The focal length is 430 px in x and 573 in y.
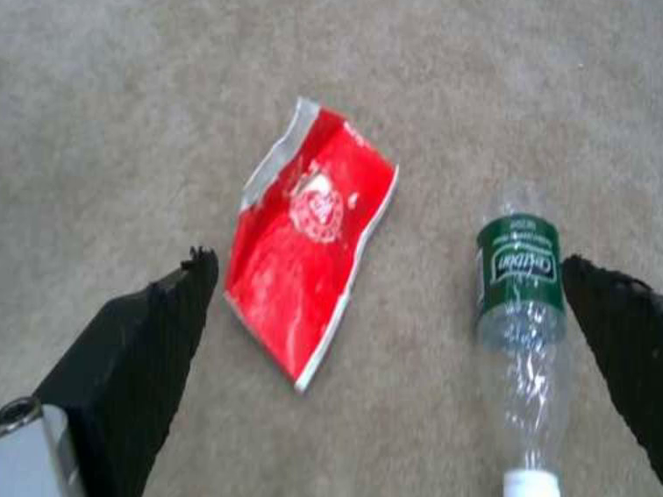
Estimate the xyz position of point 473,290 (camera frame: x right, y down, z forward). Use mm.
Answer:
(114, 25, 336)

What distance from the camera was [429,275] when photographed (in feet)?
1.111

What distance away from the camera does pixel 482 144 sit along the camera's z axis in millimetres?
421

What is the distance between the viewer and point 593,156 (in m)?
0.436

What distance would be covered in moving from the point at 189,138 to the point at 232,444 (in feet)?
0.675

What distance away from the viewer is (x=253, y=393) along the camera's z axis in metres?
0.277

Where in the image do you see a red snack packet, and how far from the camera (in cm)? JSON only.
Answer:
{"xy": [309, 237], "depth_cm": 29.5}

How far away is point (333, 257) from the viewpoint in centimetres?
30.4

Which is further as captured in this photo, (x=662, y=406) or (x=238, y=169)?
(x=238, y=169)

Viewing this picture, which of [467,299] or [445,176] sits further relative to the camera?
[445,176]

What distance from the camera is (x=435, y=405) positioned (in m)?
0.288

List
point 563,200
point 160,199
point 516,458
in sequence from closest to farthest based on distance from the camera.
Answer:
point 516,458, point 160,199, point 563,200

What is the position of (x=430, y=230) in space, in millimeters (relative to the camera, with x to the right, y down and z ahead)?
(84, -12, 360)

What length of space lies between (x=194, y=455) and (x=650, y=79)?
61.3 cm

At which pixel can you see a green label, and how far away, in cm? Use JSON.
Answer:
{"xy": [521, 265], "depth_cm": 27.6}

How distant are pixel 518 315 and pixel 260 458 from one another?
17.6 centimetres

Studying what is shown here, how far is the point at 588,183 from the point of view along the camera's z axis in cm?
41.6

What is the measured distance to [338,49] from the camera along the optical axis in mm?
463

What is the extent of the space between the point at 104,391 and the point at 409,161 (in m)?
0.349
